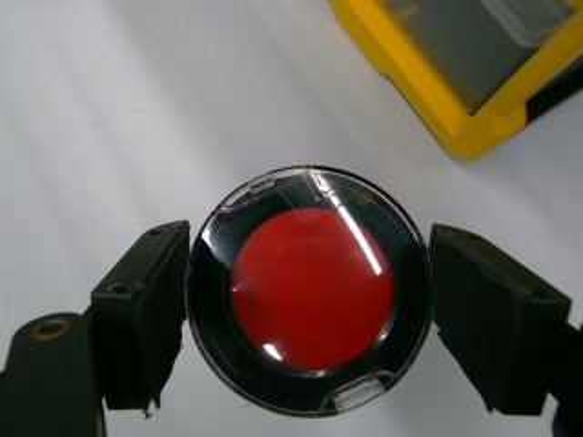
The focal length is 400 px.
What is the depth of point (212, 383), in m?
0.210
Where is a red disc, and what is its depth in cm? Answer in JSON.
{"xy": [310, 295], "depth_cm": 8.2}
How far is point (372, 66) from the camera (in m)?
0.249
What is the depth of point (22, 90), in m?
0.253
